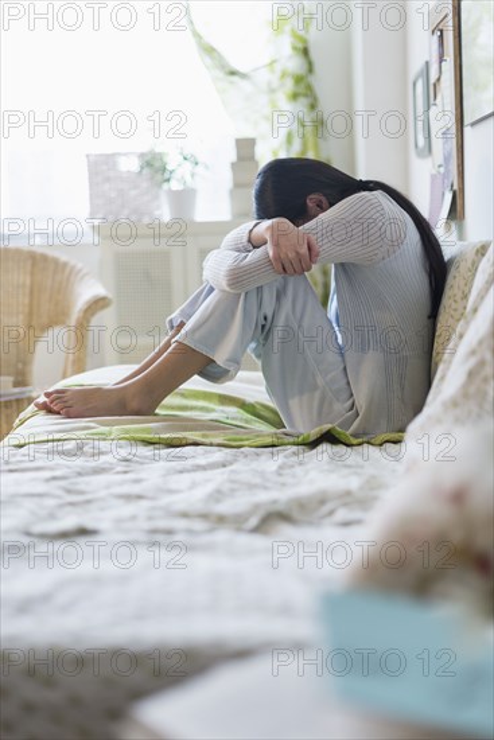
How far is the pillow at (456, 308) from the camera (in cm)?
192.1
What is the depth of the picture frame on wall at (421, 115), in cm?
352.3
